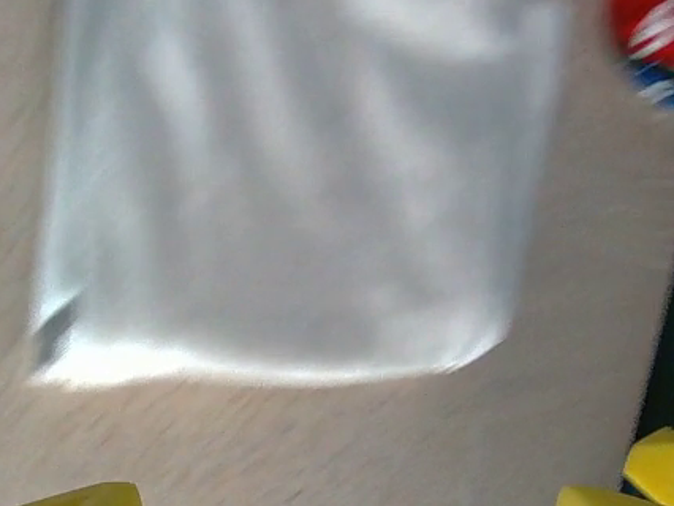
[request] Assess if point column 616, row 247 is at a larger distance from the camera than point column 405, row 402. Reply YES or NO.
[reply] YES
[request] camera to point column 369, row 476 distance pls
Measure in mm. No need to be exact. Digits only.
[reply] 316
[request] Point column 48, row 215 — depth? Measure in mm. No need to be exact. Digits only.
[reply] 176
